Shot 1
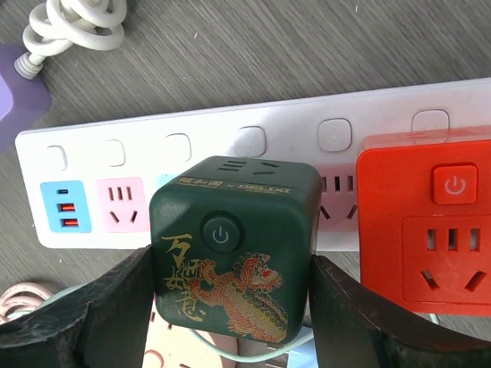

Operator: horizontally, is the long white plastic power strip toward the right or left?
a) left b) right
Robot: a
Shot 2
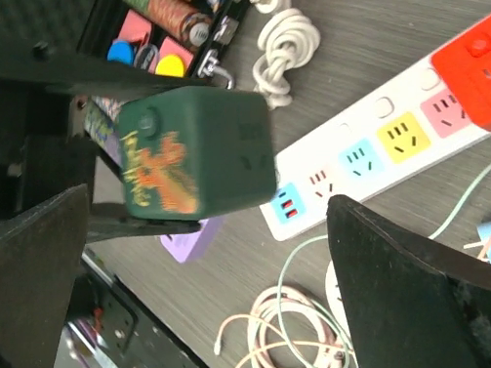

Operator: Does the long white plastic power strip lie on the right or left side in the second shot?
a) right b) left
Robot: a
